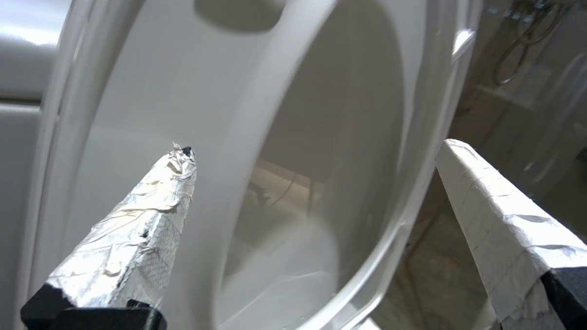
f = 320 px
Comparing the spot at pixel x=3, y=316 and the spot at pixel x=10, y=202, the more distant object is the spot at pixel x=3, y=316.
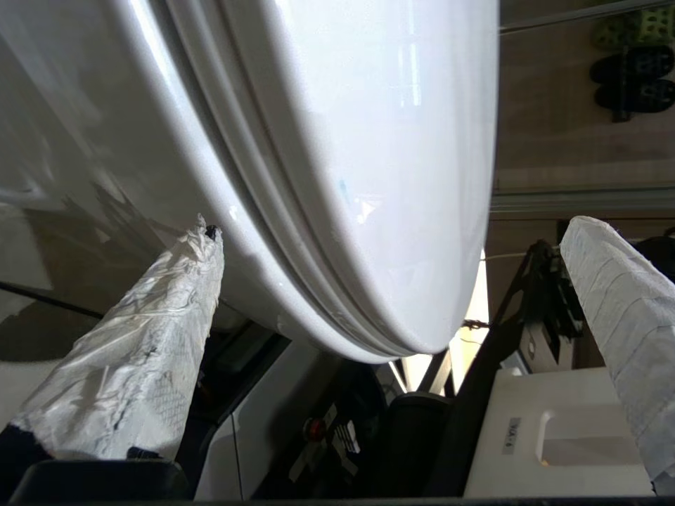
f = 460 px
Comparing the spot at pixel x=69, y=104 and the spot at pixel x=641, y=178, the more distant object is the spot at pixel x=641, y=178.
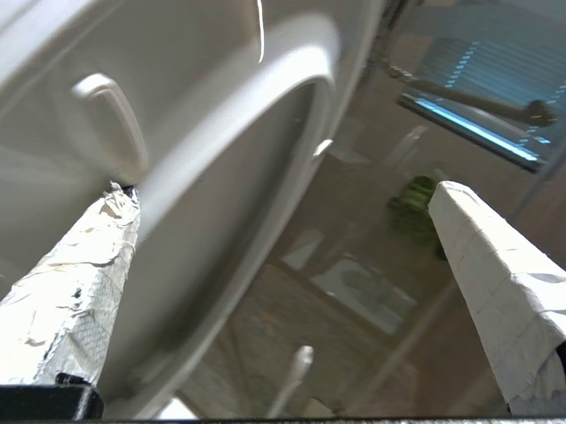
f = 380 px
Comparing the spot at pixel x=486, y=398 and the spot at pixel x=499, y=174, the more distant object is the spot at pixel x=499, y=174.
